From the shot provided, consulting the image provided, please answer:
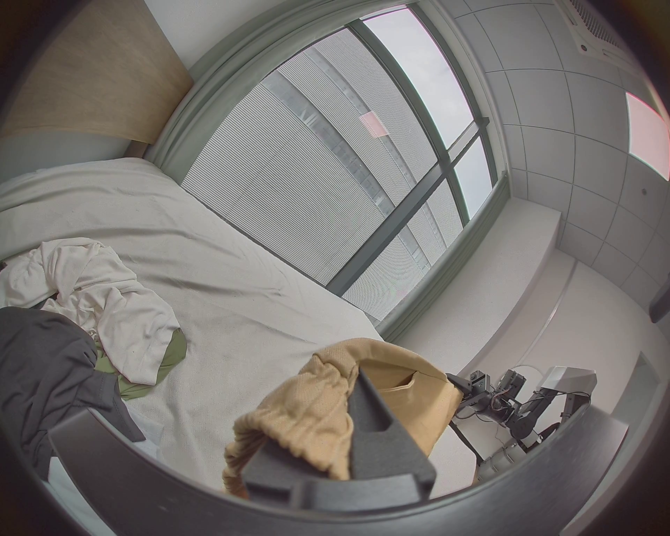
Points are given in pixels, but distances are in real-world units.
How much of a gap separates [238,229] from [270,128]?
661mm

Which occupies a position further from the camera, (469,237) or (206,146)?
(469,237)

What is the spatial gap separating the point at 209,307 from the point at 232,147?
3.159ft

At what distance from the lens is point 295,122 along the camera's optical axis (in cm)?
91.3

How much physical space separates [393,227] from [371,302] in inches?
28.62

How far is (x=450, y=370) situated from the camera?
1.441 meters

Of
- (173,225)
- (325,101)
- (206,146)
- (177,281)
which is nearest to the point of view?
(177,281)

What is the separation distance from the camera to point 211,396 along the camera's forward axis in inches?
8.76

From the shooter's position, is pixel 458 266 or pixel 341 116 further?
pixel 458 266

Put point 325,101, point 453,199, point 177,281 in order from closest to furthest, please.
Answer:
point 177,281 → point 325,101 → point 453,199

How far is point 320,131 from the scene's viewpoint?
994 millimetres

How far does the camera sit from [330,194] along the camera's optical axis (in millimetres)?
1216

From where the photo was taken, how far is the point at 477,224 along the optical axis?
1702 mm

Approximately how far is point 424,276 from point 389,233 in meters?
0.725

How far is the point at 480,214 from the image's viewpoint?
1.676 m

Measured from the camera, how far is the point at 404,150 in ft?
4.165

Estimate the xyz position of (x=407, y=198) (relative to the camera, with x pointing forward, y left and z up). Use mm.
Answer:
(1475, -656, 623)

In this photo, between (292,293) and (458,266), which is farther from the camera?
(458,266)

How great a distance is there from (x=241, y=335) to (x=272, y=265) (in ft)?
1.927

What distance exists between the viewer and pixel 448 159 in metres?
1.368

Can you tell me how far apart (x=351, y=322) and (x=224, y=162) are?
125.7cm

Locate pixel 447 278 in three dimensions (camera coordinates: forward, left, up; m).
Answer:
(1.848, -1.299, -0.120)

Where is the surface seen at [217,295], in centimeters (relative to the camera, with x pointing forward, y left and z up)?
(42.9, 31.2, -7.2)
